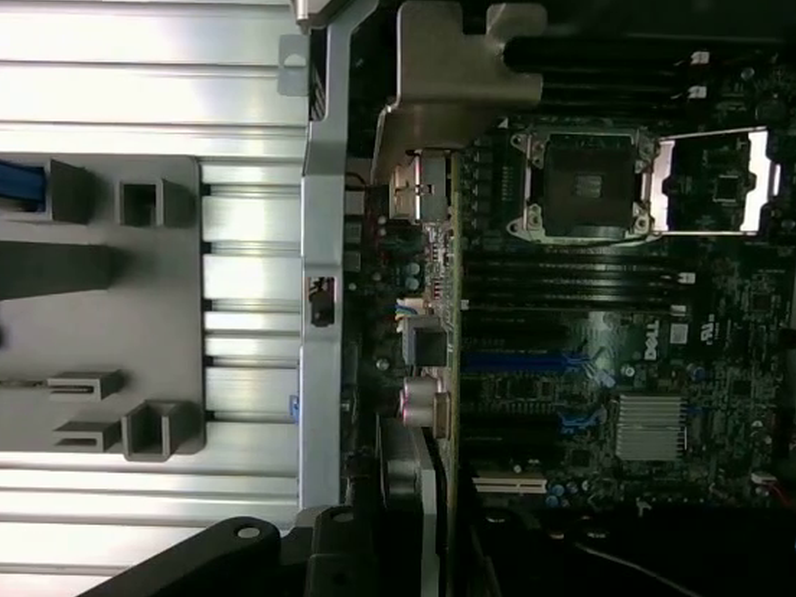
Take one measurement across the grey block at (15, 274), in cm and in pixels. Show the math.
Physical size ≈ 2.7 cm
Endpoints: (15, 242), (15, 297)
Size in the image = 297 − 242 = 55 px
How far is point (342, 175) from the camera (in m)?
0.221
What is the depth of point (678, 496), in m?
0.388
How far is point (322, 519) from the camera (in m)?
0.110
